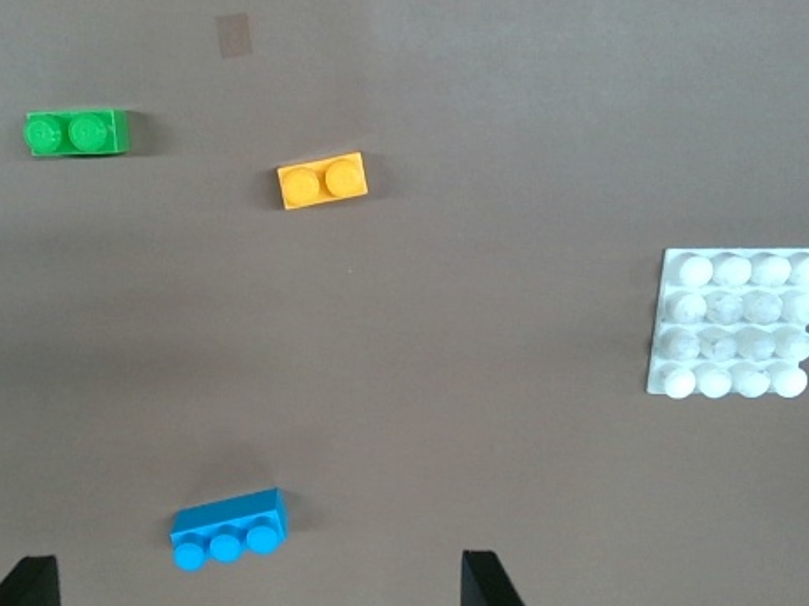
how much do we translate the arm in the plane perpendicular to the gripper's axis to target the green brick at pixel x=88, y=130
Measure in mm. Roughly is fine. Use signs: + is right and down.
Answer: -142, -159
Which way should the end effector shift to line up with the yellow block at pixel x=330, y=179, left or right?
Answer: right
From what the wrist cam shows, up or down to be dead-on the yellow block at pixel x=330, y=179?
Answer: up
